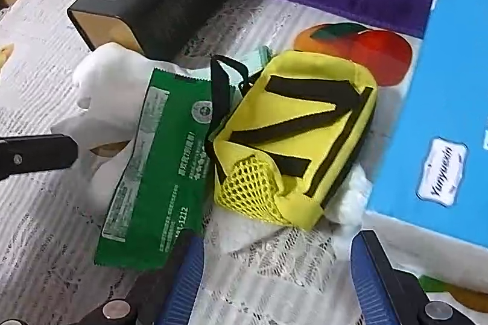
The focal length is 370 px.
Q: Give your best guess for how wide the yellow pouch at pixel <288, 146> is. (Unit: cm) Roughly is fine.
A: 8
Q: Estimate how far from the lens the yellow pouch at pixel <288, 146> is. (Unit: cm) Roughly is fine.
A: 19
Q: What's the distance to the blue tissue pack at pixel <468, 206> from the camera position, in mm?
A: 123
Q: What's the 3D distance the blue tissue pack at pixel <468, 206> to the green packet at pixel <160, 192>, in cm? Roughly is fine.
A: 15
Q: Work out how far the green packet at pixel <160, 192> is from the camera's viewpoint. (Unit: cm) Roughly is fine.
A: 19
